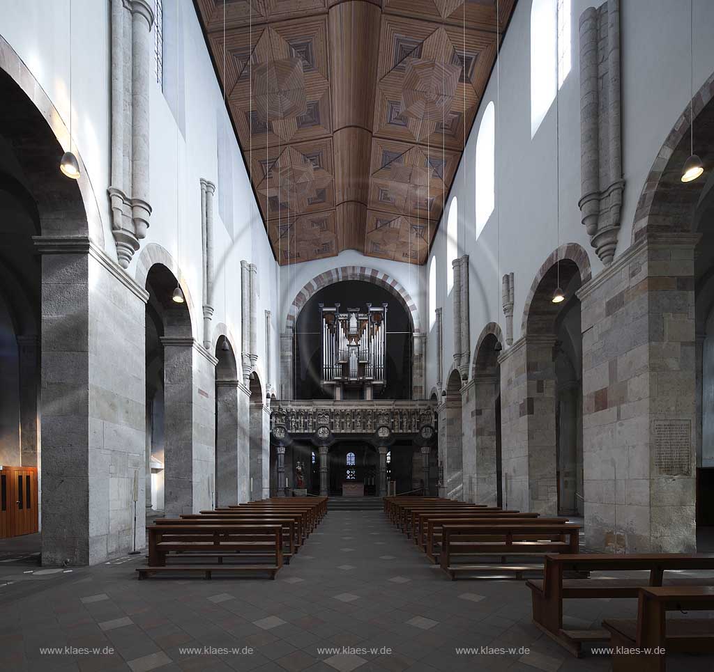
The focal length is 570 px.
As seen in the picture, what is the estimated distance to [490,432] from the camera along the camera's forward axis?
15781 mm

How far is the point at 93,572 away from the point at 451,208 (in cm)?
1681

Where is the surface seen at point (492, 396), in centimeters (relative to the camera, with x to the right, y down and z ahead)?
(379, 169, 1600)

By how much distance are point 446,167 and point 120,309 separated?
13.6 meters

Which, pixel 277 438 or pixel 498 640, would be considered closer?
pixel 498 640

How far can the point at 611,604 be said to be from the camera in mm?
4980

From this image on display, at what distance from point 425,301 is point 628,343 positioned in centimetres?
2011

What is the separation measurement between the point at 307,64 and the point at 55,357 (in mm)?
11008

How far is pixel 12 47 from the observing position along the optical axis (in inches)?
219

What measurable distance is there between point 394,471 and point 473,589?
23.4 meters

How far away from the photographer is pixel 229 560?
7539 millimetres

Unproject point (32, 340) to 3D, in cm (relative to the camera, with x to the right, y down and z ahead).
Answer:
(-804, 10, 1420)

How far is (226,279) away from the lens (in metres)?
15.6

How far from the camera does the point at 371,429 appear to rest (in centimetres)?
2367

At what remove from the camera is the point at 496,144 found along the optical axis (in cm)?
1408

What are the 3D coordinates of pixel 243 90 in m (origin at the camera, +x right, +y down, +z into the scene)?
(-3.05, -6.60, 15.42)

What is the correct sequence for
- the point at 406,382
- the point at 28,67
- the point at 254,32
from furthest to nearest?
the point at 406,382, the point at 254,32, the point at 28,67

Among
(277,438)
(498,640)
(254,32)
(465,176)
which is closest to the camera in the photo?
(498,640)

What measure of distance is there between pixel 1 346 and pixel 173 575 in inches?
421

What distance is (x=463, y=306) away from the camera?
17.0 meters

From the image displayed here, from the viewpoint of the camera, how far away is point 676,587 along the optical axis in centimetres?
334

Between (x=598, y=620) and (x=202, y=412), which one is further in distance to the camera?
(x=202, y=412)

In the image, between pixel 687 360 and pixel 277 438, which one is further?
pixel 277 438
